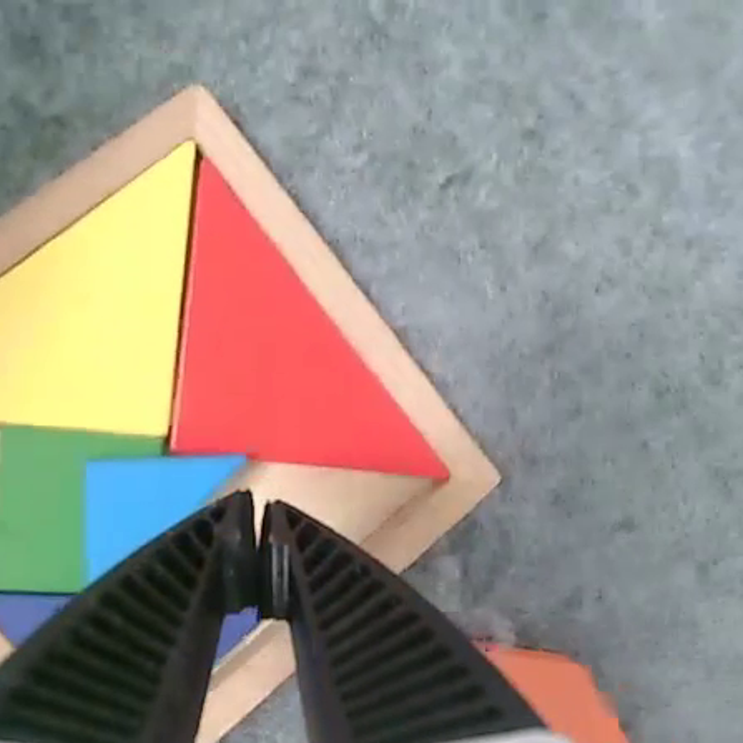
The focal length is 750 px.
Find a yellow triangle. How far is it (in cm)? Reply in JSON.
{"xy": [63, 344], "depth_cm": 16.6}
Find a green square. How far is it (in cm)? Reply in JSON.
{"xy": [35, 516], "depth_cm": 16.5}
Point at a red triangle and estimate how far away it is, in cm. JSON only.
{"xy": [275, 386], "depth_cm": 17.7}
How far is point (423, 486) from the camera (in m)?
0.191
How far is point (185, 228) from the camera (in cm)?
17.3
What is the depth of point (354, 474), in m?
0.187
